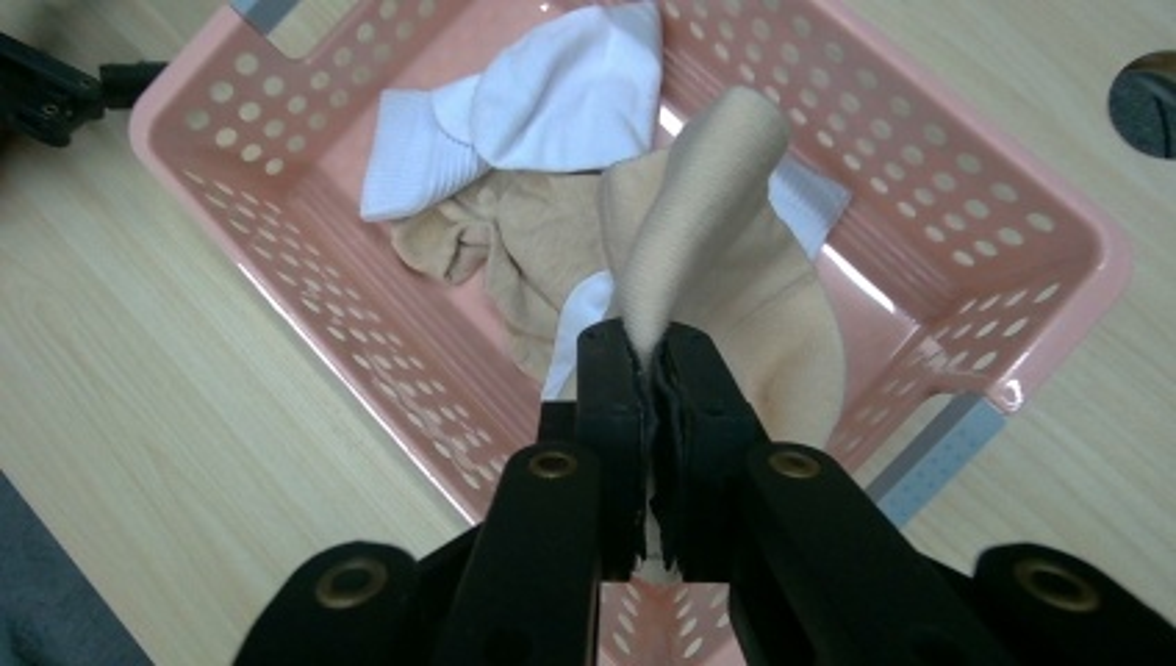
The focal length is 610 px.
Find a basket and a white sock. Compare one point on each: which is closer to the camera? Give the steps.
Basket: at (974, 265), depth: about 24.0 cm
White sock: at (569, 90), depth: about 27.3 cm
Depths: 24.0 < 27.3
Closer to the camera: basket
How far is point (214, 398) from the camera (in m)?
0.30
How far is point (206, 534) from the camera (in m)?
0.30
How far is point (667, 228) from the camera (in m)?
0.11
